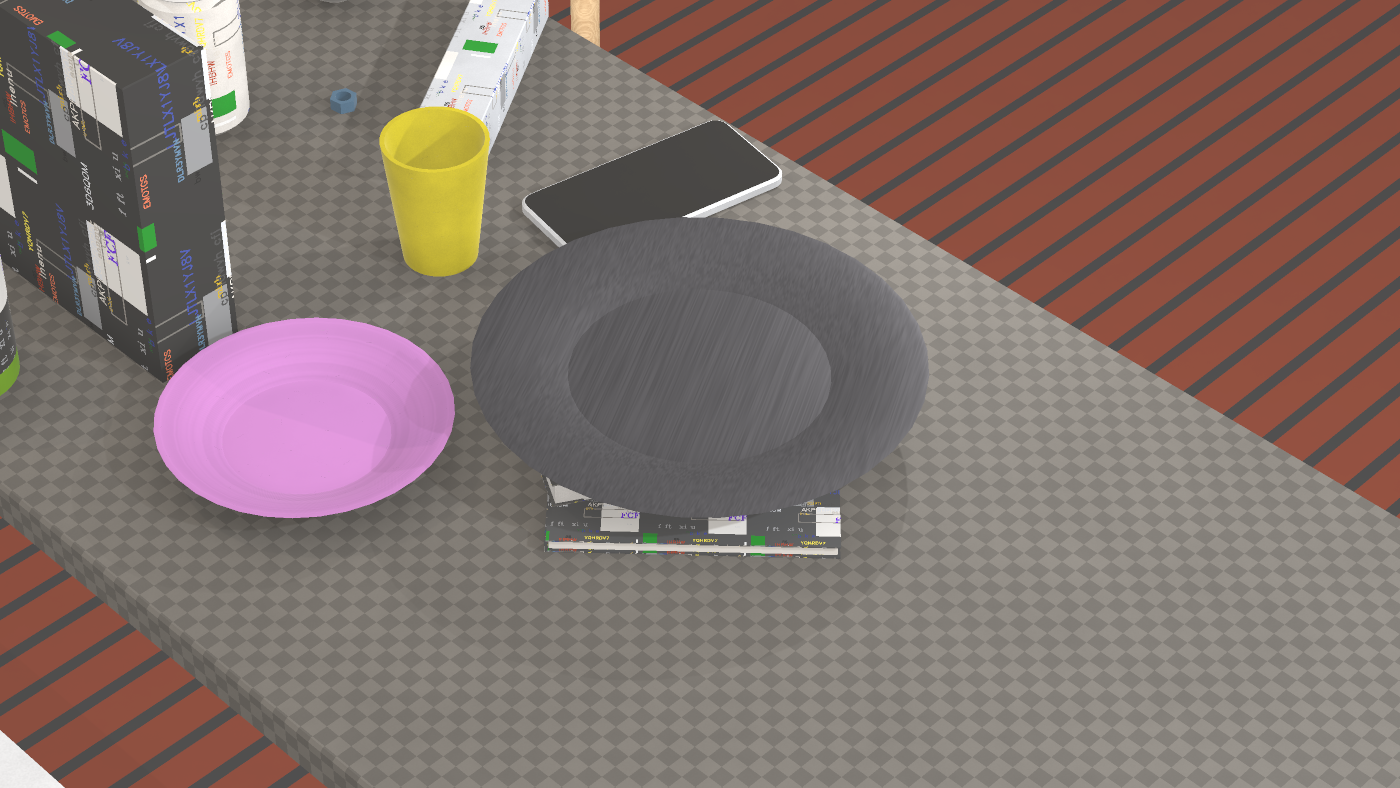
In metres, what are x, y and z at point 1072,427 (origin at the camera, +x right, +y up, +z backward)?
(0.221, -0.020, -1.760)

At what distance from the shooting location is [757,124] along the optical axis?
3.083 metres

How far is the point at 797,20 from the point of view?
10.585 feet

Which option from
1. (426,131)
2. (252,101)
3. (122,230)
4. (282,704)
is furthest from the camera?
(252,101)

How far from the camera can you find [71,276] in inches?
70.70

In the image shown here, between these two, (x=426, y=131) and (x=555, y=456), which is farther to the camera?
(x=426, y=131)

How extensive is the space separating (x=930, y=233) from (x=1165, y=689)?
138.6cm

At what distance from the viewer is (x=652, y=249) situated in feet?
5.966

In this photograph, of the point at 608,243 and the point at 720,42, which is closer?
the point at 608,243

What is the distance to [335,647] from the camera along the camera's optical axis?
1.616 meters

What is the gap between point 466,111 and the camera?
6.310ft

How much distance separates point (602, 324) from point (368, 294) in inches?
6.39

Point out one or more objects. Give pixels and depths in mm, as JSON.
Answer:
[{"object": "box", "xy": [488, 59], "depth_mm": 1967}, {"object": "plate", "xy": [304, 417], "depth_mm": 1749}]

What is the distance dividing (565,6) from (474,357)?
5.108 ft

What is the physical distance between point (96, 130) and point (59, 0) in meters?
0.081

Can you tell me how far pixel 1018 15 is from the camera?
3240 millimetres

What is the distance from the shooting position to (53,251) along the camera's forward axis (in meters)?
1.797

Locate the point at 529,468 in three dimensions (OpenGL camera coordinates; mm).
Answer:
(-99, -43, -1726)
